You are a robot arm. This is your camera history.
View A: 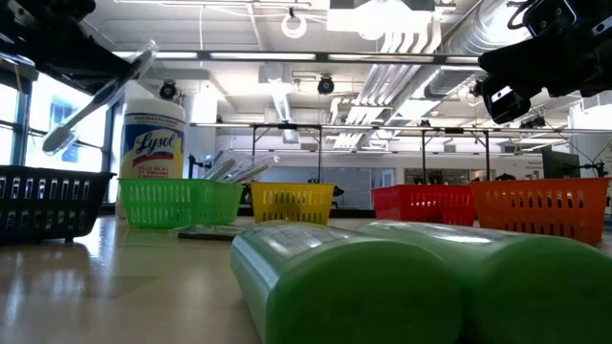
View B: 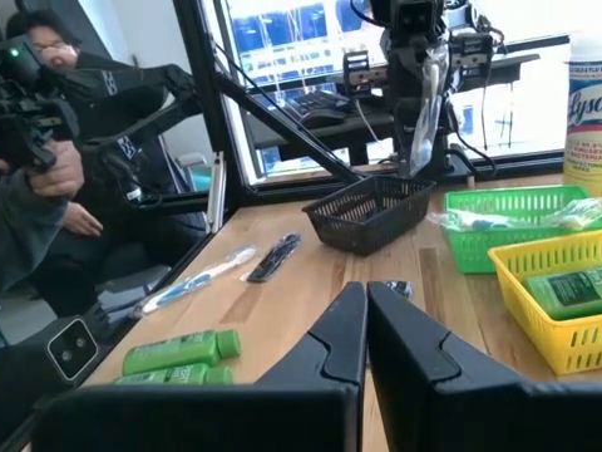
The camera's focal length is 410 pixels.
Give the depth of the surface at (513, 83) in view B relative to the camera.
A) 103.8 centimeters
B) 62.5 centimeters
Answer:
A)
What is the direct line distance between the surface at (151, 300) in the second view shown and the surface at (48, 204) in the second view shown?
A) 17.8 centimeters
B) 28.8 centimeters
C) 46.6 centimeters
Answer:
A)
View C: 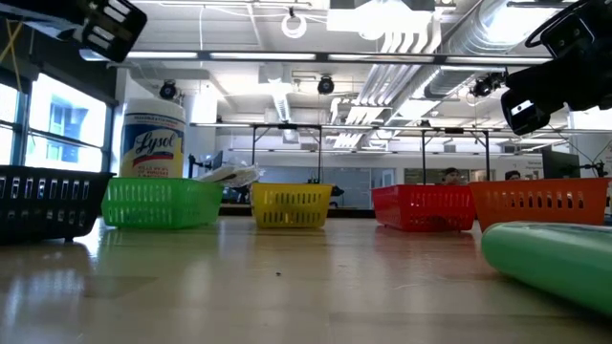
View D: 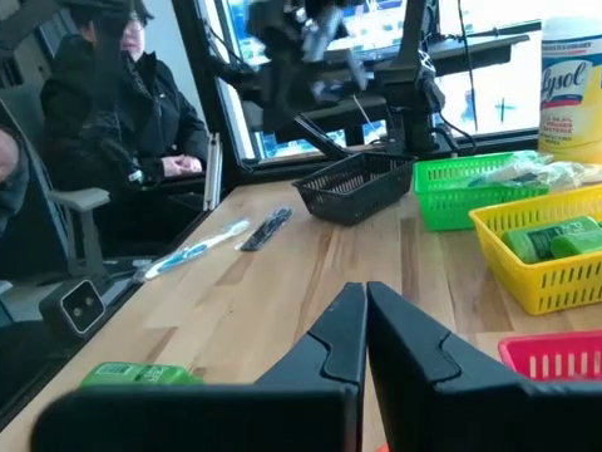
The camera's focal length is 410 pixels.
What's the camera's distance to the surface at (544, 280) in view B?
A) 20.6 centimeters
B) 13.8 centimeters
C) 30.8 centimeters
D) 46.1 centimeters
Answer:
C)
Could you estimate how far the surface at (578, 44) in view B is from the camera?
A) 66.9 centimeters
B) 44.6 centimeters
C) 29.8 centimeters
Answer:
B)
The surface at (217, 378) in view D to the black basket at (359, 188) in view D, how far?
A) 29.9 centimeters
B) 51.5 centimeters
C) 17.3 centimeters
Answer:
A)
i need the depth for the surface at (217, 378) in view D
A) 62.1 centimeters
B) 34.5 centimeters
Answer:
B)
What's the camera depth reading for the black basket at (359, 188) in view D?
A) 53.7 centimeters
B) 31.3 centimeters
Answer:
A)
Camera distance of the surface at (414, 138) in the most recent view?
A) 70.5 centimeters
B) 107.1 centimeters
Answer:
A)
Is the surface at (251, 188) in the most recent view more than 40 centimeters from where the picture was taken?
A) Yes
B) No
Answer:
A)
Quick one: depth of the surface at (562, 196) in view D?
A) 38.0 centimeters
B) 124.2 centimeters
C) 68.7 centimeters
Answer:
A)
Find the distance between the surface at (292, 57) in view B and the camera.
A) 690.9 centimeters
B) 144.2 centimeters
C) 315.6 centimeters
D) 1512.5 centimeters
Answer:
C)
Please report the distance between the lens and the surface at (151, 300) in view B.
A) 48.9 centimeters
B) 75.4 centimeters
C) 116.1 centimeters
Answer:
A)
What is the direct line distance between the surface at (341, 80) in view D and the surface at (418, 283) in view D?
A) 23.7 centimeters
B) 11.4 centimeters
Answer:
A)
